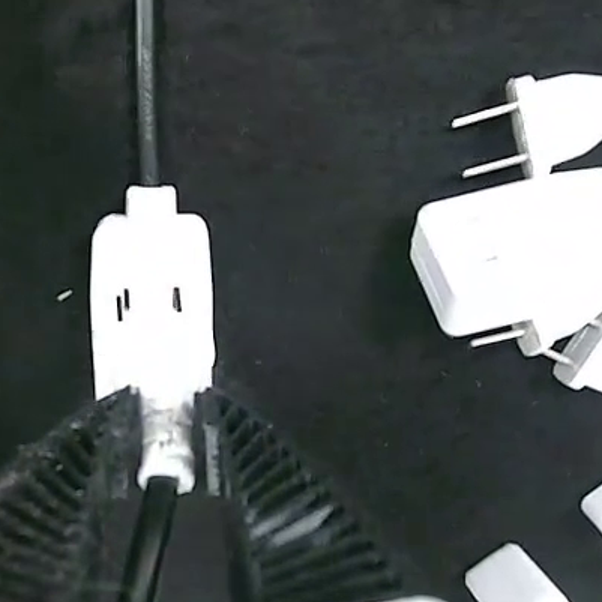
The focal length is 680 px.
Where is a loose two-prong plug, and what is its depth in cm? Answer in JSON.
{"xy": [596, 108], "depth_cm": 15.7}
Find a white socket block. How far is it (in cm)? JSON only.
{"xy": [536, 257], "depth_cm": 15.6}
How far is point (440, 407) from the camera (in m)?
0.199
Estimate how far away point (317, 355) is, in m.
0.191
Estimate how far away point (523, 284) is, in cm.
15.7
